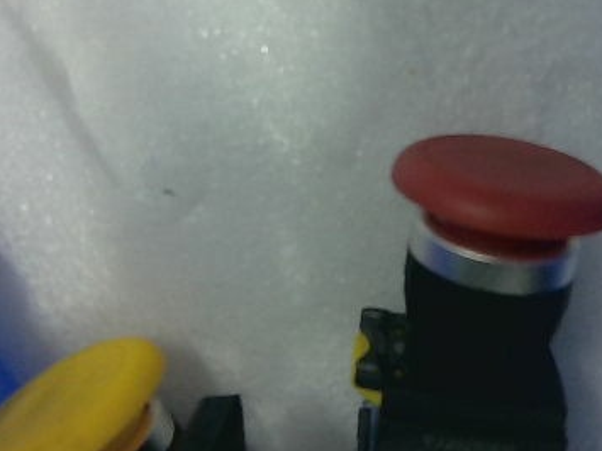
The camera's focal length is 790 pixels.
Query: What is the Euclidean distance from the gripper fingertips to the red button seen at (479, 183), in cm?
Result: 5.9 centimetres.
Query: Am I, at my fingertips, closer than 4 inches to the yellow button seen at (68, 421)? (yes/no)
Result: Yes.
